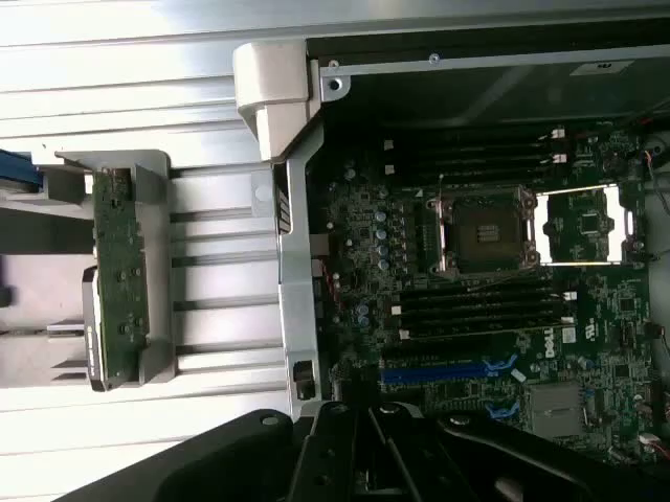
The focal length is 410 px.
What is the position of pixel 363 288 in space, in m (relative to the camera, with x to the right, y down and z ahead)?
(0.025, 0.027, 0.353)

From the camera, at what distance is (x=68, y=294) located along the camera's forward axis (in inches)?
14.25

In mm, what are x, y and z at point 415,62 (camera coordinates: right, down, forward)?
(40, -95, 202)

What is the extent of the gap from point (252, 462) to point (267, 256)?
28.1cm

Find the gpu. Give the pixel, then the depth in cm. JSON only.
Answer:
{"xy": [115, 271], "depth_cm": 30.3}

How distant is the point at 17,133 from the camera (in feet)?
1.197

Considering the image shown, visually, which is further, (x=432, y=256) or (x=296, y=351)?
(x=432, y=256)

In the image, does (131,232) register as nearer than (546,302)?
Yes

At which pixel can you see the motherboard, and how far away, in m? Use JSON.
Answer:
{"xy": [617, 315], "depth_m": 0.360}

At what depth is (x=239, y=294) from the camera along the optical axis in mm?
369

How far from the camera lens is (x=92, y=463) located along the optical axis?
372 mm

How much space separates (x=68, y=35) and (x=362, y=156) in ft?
0.931

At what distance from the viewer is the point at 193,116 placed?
366 millimetres

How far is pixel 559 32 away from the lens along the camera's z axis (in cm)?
20.7

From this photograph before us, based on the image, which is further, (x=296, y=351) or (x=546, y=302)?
(x=546, y=302)

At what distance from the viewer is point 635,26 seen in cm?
21.1

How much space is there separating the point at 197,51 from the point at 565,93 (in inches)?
11.90

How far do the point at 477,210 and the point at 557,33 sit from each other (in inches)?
6.45

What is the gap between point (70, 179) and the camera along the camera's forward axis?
345mm
